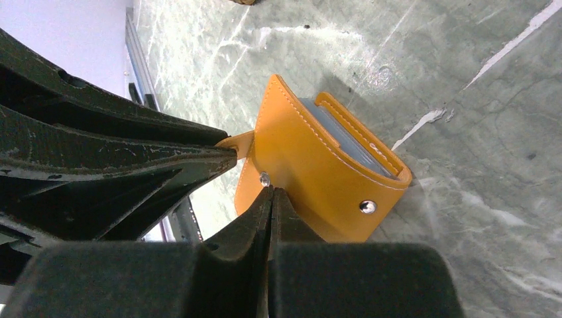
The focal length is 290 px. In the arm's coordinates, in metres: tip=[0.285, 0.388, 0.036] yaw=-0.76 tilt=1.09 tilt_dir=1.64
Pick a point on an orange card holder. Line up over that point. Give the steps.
Orange card holder: at (315, 154)
Going straight down, the gripper lands at: (275, 193)
Offset right in the picture: about 0.028 m
Offset up in the picture: about 0.025 m
Picture right, in the arm's axes = (cos(yaw), sin(yaw)) = (cos(-0.76), sin(-0.76)) = (0.725, -0.689)
Picture up, in the arm's axes = (-sin(yaw), cos(yaw)) = (0.689, 0.725)
Move = offset right * picture right + offset up * picture up = 0.028 * (0.725, -0.689) + 0.025 * (0.689, 0.725) = (0.038, -0.001) m
Goal = tip + move = (0.285, 0.388) + (0.038, -0.001) = (0.323, 0.387) m
Distance to move = sqrt(0.038^2 + (-0.001)^2) = 0.038 m
Already lined up (within 0.02 m)? 0.038 >= 0.02, so no
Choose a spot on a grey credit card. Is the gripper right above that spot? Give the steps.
Grey credit card: at (350, 146)
Going straight down, the gripper lands at: (275, 193)
Offset right in the picture: about 0.035 m
Offset up in the picture: about 0.030 m
Picture right, in the arm's axes = (cos(yaw), sin(yaw)) = (cos(-0.76), sin(-0.76)) = (0.725, -0.689)
Picture up, in the arm's axes = (-sin(yaw), cos(yaw)) = (0.689, 0.725)
Move = offset right * picture right + offset up * picture up = 0.035 * (0.725, -0.689) + 0.030 * (0.689, 0.725) = (0.046, -0.002) m
Goal = tip + move = (0.285, 0.388) + (0.046, -0.002) = (0.331, 0.386) m
Distance to move = sqrt(0.046^2 + (-0.002)^2) = 0.046 m
Lined up (within 0.02 m)? 0.046 >= 0.02, so no
